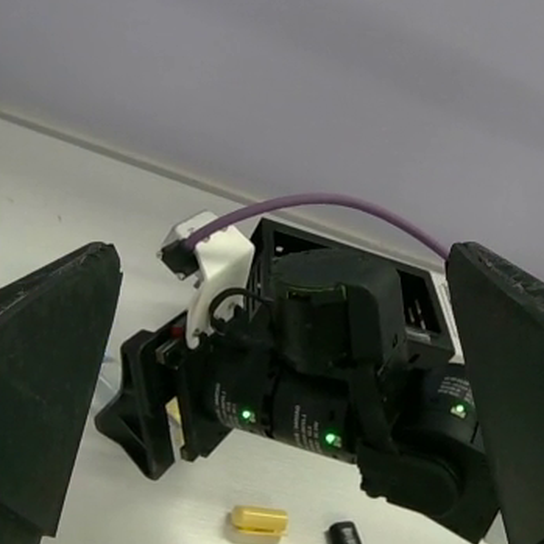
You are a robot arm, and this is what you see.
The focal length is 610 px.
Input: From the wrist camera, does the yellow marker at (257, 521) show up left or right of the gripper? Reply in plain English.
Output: My answer: left.
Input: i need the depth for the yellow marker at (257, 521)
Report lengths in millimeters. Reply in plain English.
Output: It's roughly 455mm from the lens.
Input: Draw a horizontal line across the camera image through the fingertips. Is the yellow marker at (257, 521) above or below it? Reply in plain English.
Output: In the camera image, the yellow marker at (257, 521) is below the fingertips.
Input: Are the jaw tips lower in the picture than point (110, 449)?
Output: No.
